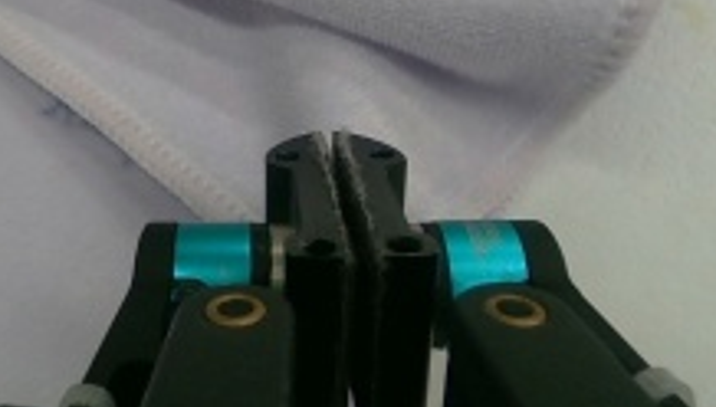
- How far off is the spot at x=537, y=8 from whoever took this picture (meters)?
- The spot at x=537, y=8 sits about 0.144 m away.
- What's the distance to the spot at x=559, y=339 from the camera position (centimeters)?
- 6.8 cm, roughly.
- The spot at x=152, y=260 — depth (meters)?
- 0.080 m from the camera.
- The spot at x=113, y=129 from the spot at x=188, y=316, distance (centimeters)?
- ~7.7 cm
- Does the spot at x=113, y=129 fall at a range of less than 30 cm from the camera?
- yep
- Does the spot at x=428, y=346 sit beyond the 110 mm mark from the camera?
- nope
